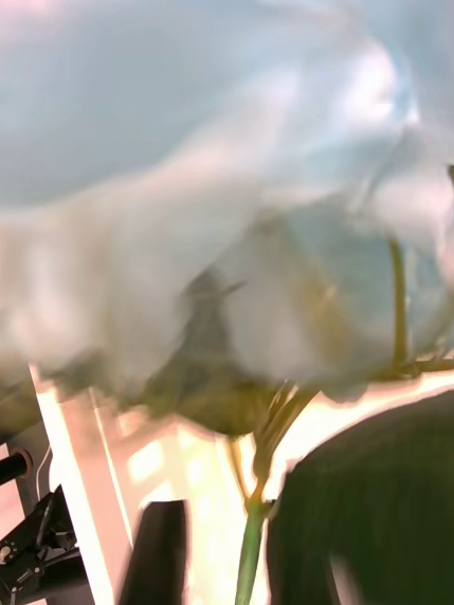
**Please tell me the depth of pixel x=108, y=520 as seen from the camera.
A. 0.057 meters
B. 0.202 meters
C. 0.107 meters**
B

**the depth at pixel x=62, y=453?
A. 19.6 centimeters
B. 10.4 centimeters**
A

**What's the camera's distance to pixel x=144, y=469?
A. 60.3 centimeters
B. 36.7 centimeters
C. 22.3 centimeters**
C

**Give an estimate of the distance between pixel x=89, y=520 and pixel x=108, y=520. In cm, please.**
0.9 centimeters

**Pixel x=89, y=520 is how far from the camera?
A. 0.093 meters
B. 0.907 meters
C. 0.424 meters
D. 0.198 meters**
D

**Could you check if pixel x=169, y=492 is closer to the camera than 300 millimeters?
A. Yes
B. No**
A

